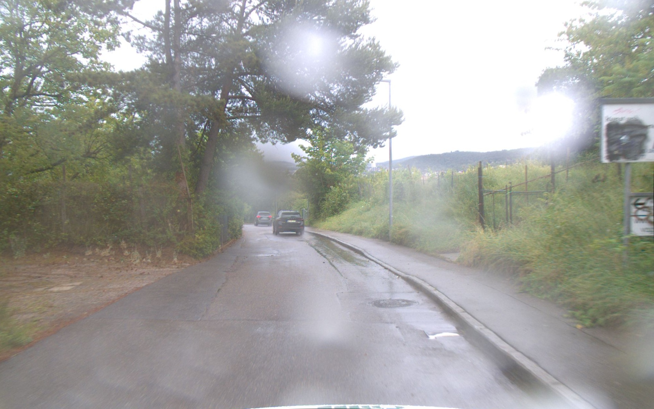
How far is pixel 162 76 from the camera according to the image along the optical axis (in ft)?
52.0

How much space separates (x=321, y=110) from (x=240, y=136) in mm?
4843

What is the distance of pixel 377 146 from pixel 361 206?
19.9 m

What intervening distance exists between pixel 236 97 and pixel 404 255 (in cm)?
835

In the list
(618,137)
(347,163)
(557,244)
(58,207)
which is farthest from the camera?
(347,163)

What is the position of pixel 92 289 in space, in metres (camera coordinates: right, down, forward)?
(-4.40, 1.54, 10.07)

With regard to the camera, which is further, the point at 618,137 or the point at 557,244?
the point at 557,244

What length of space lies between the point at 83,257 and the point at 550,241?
11.4 meters

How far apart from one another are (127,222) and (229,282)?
16.6ft

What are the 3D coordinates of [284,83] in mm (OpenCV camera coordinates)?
(-1488, -3492, 17158)

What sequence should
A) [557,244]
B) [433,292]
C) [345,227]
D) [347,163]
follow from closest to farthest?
1. [557,244]
2. [433,292]
3. [345,227]
4. [347,163]

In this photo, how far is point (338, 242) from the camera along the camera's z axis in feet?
83.2

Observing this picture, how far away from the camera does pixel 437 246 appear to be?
16.7 m

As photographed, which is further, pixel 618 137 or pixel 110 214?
pixel 110 214

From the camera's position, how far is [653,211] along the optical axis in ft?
21.7

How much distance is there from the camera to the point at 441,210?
19674 millimetres

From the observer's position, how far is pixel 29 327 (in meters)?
6.56

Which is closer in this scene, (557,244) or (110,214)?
(557,244)

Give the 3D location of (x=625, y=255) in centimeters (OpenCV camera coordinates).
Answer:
(356, 63, 668)

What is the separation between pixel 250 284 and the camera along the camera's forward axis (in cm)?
1061

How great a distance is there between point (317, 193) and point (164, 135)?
32105 mm

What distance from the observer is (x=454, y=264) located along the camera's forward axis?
13.4m

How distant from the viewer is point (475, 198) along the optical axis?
1868 cm
